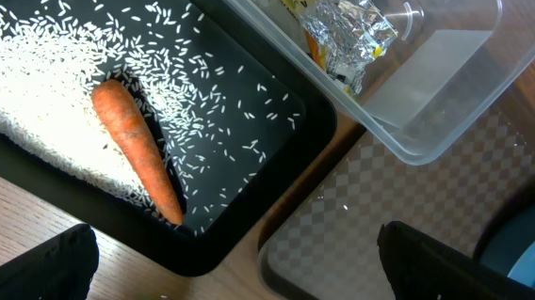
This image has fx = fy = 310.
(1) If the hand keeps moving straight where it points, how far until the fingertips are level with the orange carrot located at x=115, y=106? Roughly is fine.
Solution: 13 centimeters
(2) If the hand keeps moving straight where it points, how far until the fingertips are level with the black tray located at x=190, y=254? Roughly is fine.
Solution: 13 centimeters
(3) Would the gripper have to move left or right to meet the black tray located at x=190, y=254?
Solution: left
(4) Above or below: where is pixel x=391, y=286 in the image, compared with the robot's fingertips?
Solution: below
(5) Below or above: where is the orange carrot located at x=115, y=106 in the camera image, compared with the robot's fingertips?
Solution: above
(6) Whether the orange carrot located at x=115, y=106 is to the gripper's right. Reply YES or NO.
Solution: NO
